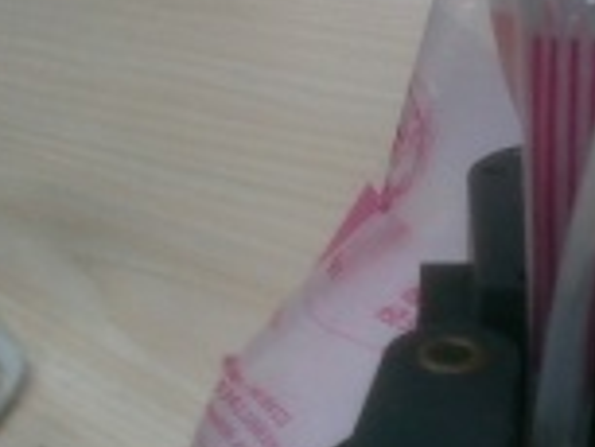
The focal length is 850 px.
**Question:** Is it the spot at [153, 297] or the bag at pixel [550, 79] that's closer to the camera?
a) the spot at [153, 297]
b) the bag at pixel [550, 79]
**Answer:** b) the bag at pixel [550, 79]

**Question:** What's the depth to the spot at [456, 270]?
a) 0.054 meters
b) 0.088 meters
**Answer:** b) 0.088 meters

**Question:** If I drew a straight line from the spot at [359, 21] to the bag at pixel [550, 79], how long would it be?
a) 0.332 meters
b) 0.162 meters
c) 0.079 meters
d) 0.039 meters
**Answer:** a) 0.332 meters

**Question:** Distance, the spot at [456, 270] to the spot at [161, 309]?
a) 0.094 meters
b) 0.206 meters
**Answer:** b) 0.206 meters

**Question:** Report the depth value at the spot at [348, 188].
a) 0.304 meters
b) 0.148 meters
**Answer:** a) 0.304 meters

